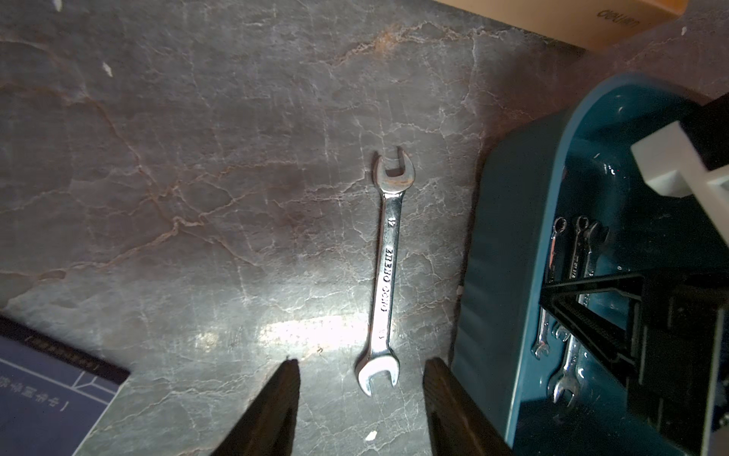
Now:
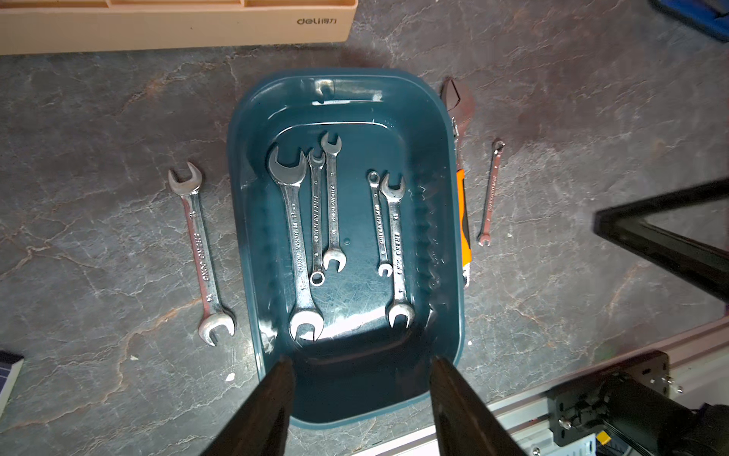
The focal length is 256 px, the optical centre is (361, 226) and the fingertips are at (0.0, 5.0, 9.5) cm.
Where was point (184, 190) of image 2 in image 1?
[392, 187]
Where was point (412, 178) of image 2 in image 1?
[621, 233]
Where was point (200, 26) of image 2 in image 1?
out of view
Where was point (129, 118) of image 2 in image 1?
[346, 74]
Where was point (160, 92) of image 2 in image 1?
[391, 51]
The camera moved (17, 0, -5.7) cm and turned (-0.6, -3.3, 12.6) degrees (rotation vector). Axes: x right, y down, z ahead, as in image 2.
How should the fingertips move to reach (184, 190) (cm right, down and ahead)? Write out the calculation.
Match in image 1: (392, 187)
Lens distortion: small
Corrected for the turn = (392, 187) rotated by (0.6, 3.3, -12.6) degrees = (397, 176)
Parallax in x = 397 − 184 = 213 px
Pixels from centre = 397 − 361 = 36 px
Depth = (focal length × move right − pixels from centre × move ahead) / parallax = (256 × 17 − 36 × (-5.7)) / 213 = (4352 − (-205.2)) / 213 = 4557.2 / 213 = 21.4 cm
Right of the camera ≈ -14.8 cm
Down from the camera ≈ -2.8 cm
Offset = (right, down, depth) − fingertips = (-14.8, -2.8, 21.4) − (0.0, 5.0, 9.5) = (-14.8, -7.8, 11.9) cm
Would closing now pinch that exact spot? no
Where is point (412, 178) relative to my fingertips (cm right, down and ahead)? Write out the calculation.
Match in image 1: (621, 233)
Lens distortion: small
Corrected for the turn = (621, 233) rotated by (0.6, 3.3, -12.6) degrees = (648, 168)
Parallax in x = 648 − 412 = 236 px
Pixels from centre = 648 − 361 = 287 px
Depth = (focal length × move right − pixels from centre × move ahead) / parallax = (256 × 17 − 287 × (-5.7)) / 236 = (4352 − (-1635.9)) / 236 = 5987.9 / 236 = 25.4 cm
Right of the camera ≈ 5.1 cm
Down from the camera ≈ -4.5 cm
Offset = (right, down, depth) − fingertips = (5.1, -4.5, 25.4) − (0.0, 5.0, 9.5) = (5.1, -9.5, 15.9) cm
Would closing now pinch that exact spot? no
